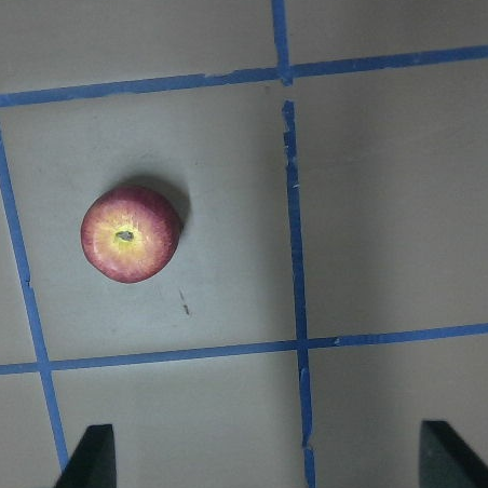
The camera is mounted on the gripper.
Tell me the distance from the viewpoint to the apple at column 132, row 225. Give it in inches. A rough figure will do. Leave out the unit.
=> 14
Would the apple at column 132, row 225 make it through a 2 inches-wide passage?
=> no
